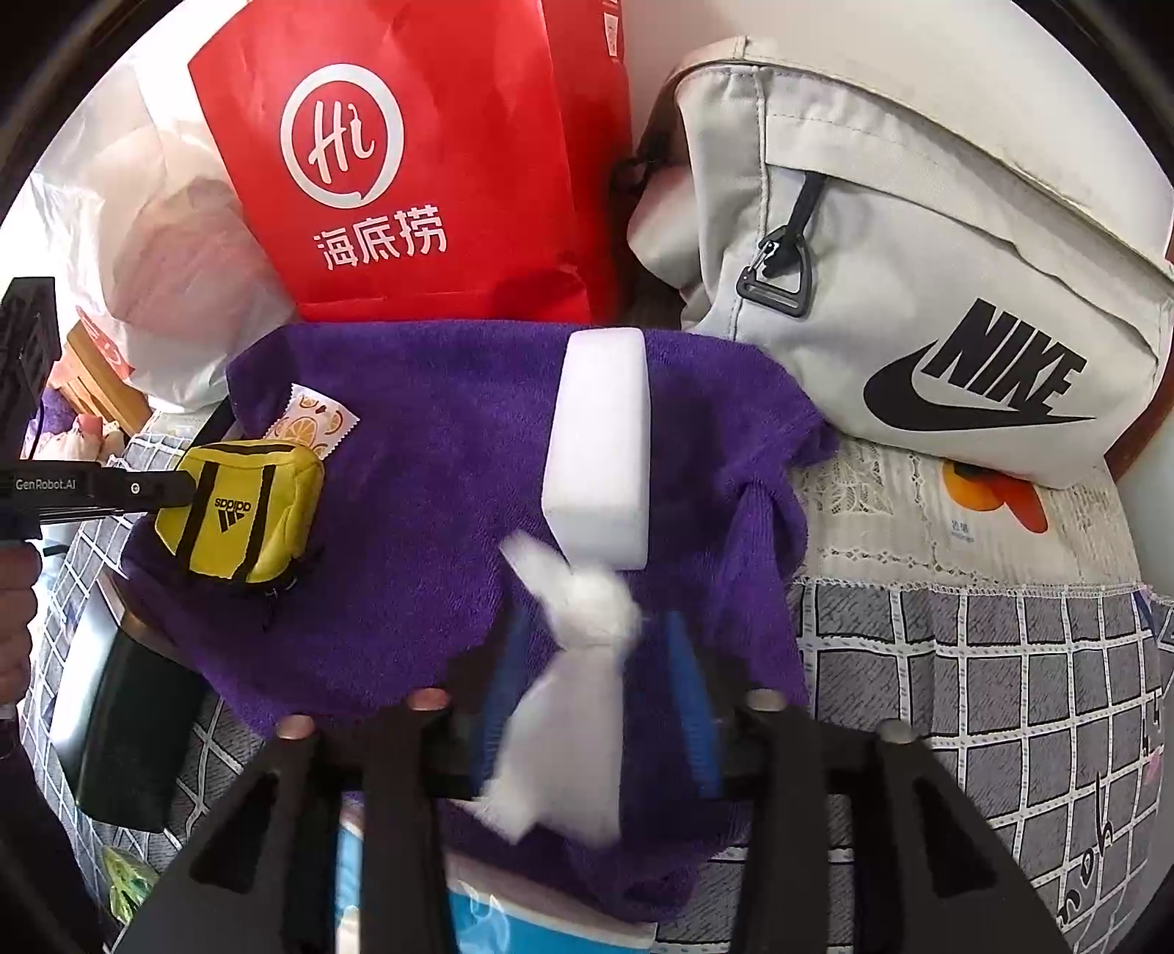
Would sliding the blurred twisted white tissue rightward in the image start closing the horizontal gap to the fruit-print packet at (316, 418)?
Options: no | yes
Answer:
no
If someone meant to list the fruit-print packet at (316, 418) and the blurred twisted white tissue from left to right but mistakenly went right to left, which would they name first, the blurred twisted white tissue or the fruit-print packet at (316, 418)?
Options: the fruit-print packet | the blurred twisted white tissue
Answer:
the blurred twisted white tissue
